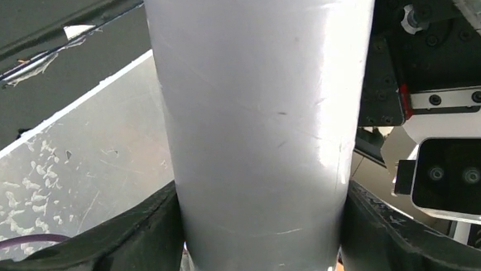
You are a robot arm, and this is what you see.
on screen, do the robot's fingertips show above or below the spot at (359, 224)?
above
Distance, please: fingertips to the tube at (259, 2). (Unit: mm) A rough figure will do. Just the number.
90
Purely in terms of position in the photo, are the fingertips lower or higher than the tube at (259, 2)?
lower
